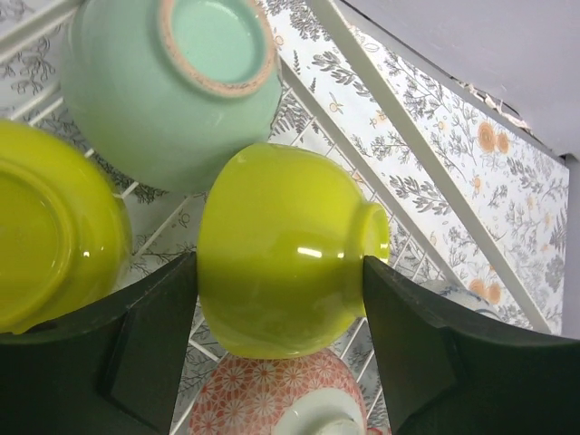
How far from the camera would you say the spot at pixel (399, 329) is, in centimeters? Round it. 10
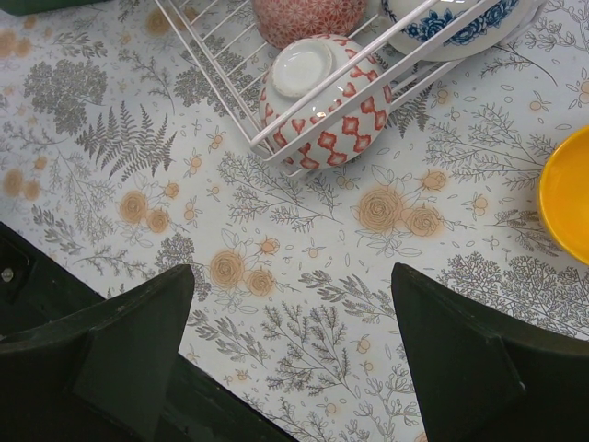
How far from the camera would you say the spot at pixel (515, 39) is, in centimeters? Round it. 33
